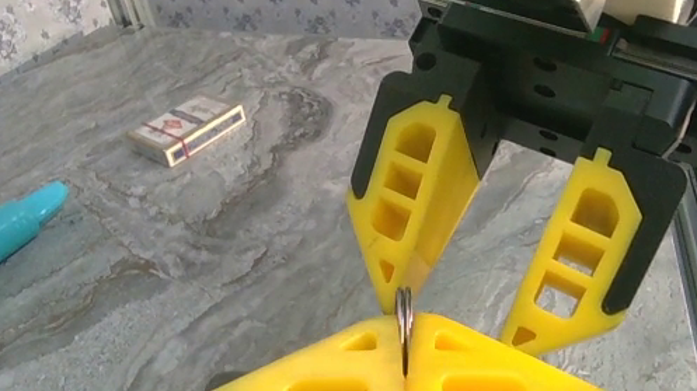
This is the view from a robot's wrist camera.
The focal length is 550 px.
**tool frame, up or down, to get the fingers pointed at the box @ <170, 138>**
Down

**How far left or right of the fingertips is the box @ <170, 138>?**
19.9 centimetres to the left

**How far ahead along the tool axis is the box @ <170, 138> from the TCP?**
About 36.0 centimetres

